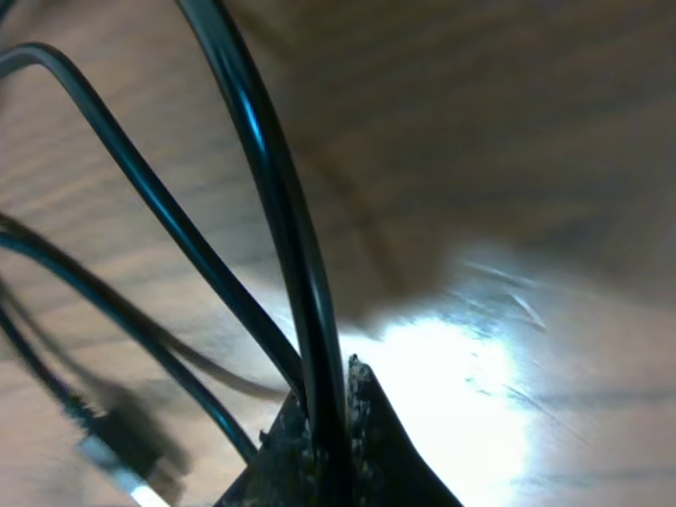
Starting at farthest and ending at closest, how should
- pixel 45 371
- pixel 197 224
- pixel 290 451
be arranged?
pixel 45 371 → pixel 197 224 → pixel 290 451

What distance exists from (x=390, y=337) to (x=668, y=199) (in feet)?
0.210

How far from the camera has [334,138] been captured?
9.7 centimetres

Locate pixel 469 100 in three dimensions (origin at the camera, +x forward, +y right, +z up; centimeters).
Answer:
(9.0, 2.6, 3.0)

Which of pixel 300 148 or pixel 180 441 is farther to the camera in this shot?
pixel 180 441

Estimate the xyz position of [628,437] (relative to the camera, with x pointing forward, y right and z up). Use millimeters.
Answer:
(111, 70, -44)

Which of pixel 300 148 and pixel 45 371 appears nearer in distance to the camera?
pixel 300 148

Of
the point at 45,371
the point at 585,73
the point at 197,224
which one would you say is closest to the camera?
the point at 585,73

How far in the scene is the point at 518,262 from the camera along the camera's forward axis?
100 mm

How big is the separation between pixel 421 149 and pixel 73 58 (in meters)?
0.079

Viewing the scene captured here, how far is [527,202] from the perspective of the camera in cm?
9.5

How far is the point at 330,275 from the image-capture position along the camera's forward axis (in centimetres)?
10.8

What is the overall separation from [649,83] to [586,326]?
5.1cm

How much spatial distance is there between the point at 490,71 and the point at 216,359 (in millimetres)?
95

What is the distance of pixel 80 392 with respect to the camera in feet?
0.441

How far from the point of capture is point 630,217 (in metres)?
0.093

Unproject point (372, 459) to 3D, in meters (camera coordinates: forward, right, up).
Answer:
(0.062, 0.005, -0.028)

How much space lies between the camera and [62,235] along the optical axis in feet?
0.379

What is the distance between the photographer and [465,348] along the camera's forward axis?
0.359 feet

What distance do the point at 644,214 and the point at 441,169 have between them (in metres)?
0.041

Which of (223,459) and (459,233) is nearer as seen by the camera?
(459,233)

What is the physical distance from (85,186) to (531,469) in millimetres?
133

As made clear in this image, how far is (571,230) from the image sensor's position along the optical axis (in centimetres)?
9.6
